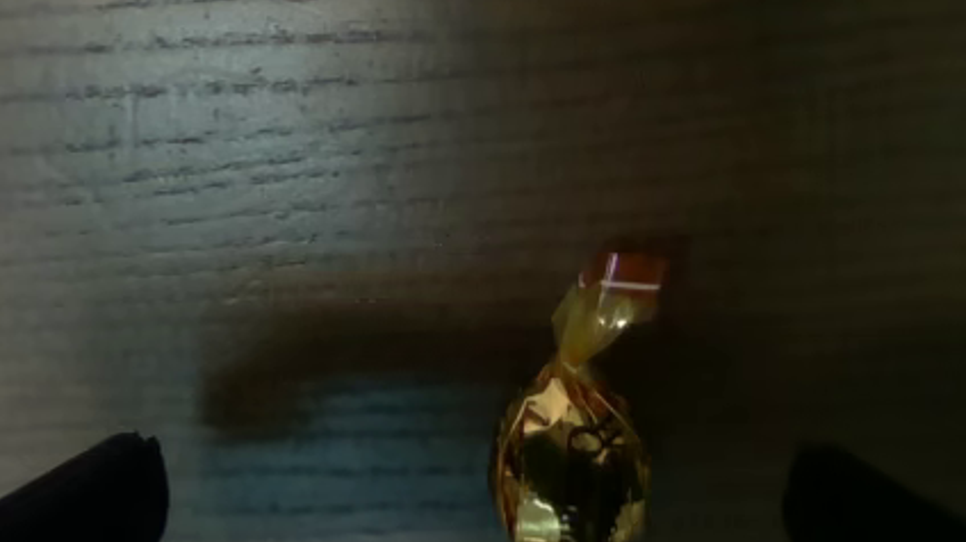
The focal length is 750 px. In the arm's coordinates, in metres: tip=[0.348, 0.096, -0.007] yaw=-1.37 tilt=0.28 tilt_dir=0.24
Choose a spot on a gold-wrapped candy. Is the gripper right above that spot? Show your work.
Gold-wrapped candy: at (570, 465)
Spot straight below the gripper: (485, 443)
Offset right in the picture: about 0.011 m
Offset up in the picture: about 0.001 m
Picture right, in the arm's axes = (cos(yaw), sin(yaw)) = (cos(-1.37), sin(-1.37)) = (0.199, -0.980)
Picture up, in the arm's axes = (-sin(yaw), cos(yaw)) = (0.980, 0.199)
Move = offset right * picture right + offset up * picture up = 0.011 * (0.199, -0.980) + 0.001 * (0.980, 0.199) = (0.003, -0.011) m
Target = tip + move = (0.348, 0.096) + (0.003, -0.011) = (0.351, 0.085) m
Length of the move = sqrt(0.003^2 + (-0.011)^2) = 0.011 m
Lined up (within 0.02 m)? 0.011 < 0.02, so yes
